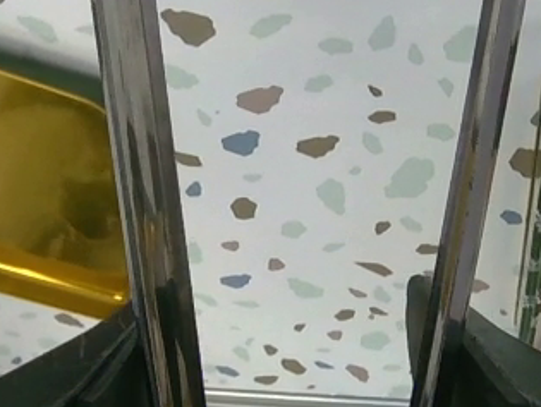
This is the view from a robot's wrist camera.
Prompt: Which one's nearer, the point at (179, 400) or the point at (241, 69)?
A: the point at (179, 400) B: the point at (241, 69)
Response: A

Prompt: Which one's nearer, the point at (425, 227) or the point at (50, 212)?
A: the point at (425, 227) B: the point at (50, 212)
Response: A

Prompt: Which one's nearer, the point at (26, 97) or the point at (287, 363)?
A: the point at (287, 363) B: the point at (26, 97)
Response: B

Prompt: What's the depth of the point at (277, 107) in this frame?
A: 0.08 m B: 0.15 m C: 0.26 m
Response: C

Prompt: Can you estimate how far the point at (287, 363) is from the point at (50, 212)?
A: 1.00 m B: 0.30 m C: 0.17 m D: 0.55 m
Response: C

